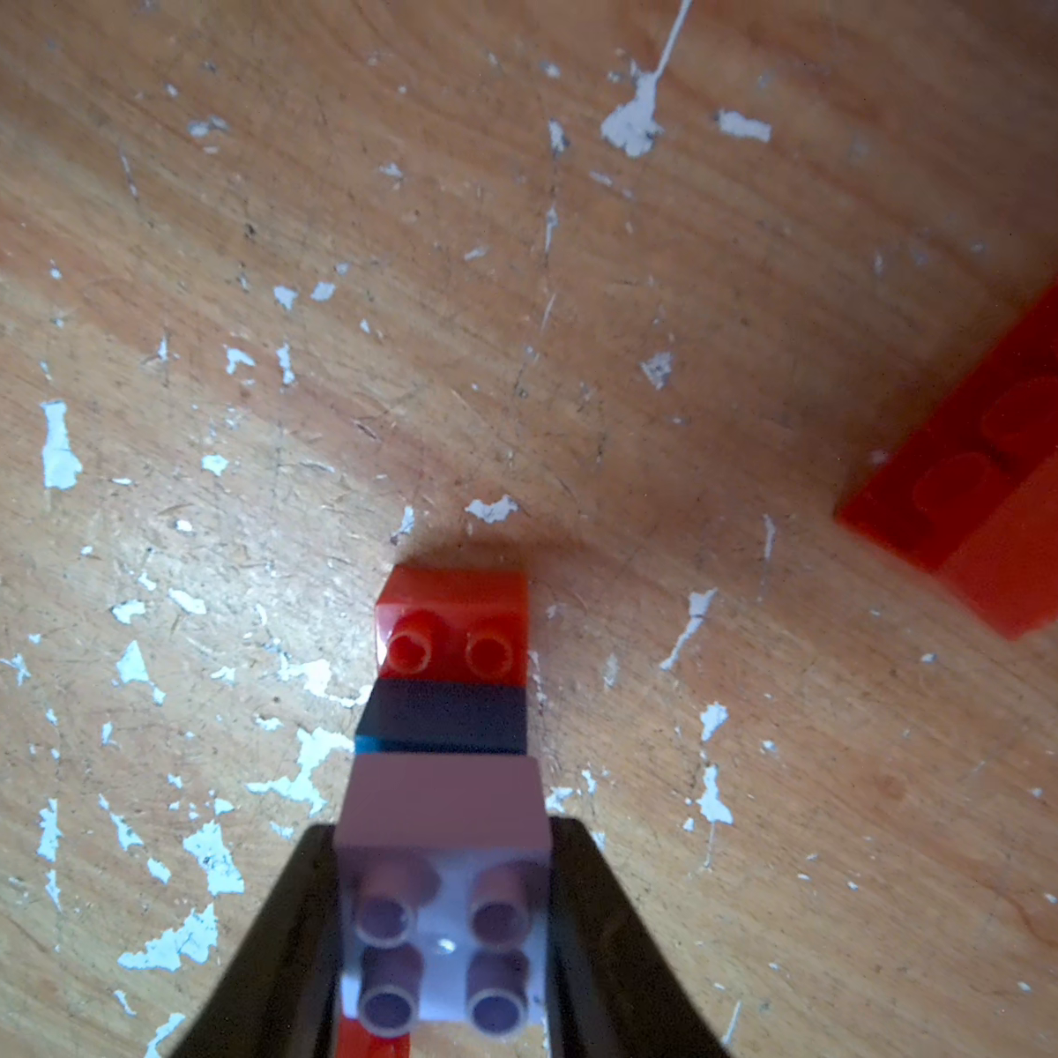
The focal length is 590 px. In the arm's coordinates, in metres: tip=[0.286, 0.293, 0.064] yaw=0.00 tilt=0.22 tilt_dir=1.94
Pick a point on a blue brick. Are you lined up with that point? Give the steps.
Blue brick: pixel (440, 718)
Spot straight below the gripper: (449, 855)
Gap right in the image ≈ -0.004 m
Gap up in the image ≈ 0.011 m
Image right, in the arm's axes = (cos(yaw), sin(yaw)) = (cos(0.00), sin(0.00)) = (1.000, 0.000)
Image up, in the arm's axes = (-sin(yaw), cos(yaw)) = (0.000, 1.000)
Move = gap right × image right + gap up × image up = -0.004 × (1.000, 0.000) + 0.011 × (0.000, 1.000) = (-0.004, 0.011) m
Goal = tip + move = (0.286, 0.293) + (-0.004, 0.011) = (0.282, 0.304) m
Distance to move = √((-0.004)² + 0.011²) = 0.012 m
Lined up (within 0.02 m)? 0.012 < 0.02, so yes
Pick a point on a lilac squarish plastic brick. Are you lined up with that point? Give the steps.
Lilac squarish plastic brick: pixel (446, 806)
Spot straight below the gripper: (449, 855)
Gap right in the image ≈ -0.001 m
Gap up in the image ≈ 0.010 m
Image right, in the arm's axes = (cos(yaw), sin(yaw)) = (cos(0.00), sin(0.00)) = (1.000, 0.000)
Image up, in the arm's axes = (-sin(yaw), cos(yaw)) = (0.000, 1.000)
Move = gap right × image right + gap up × image up = -0.001 × (1.000, 0.000) + 0.010 × (0.000, 1.000) = (-0.001, 0.010) m
Goal = tip + move = (0.286, 0.293) + (-0.001, 0.010) = (0.285, 0.303) m
Distance to move = √((-0.001)² + 0.010²) = 0.010 m
Lined up (within 0.02 m)? 0.010 < 0.02, so yes
